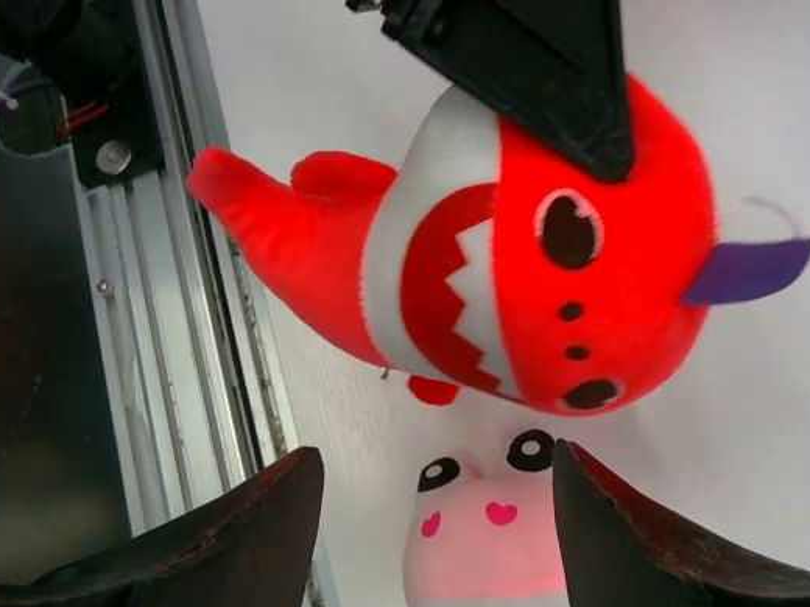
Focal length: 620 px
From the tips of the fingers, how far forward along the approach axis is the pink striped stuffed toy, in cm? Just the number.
3.8
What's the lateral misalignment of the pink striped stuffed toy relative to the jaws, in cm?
right: 1.8
